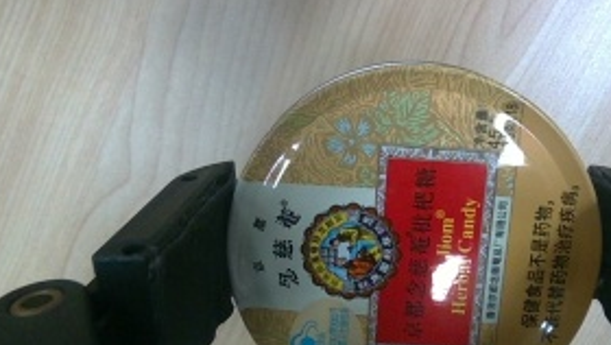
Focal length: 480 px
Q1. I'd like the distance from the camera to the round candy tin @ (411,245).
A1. 8.3cm

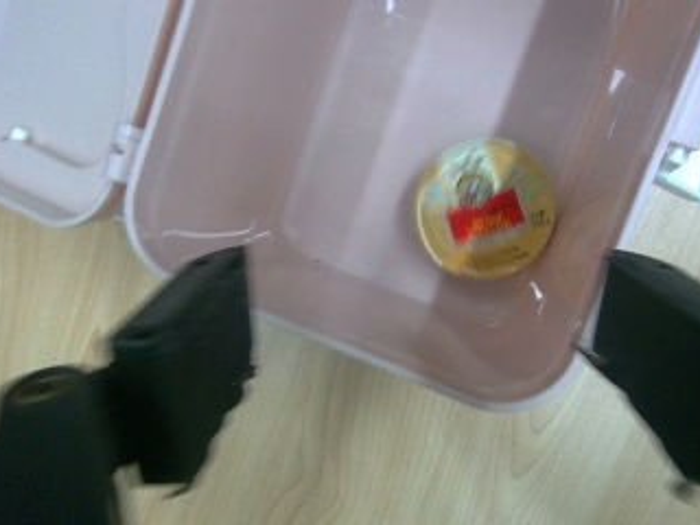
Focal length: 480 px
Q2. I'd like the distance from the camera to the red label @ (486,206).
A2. 24.7cm

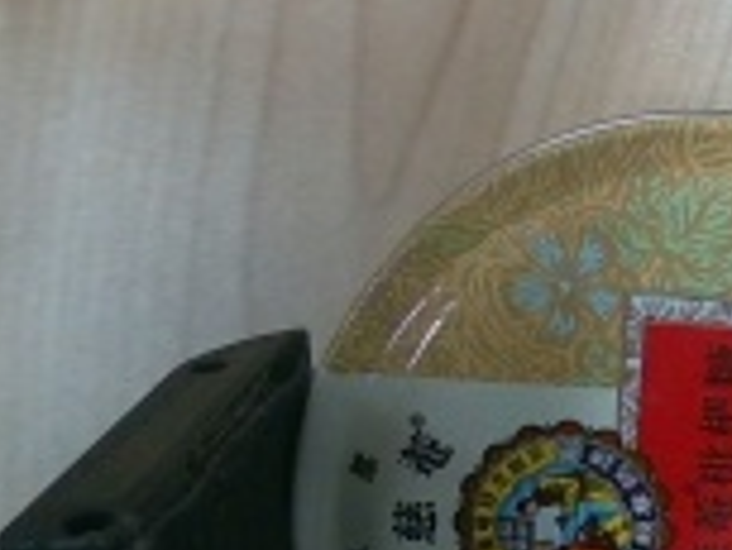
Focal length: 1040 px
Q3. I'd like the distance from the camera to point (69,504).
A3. 7.4cm

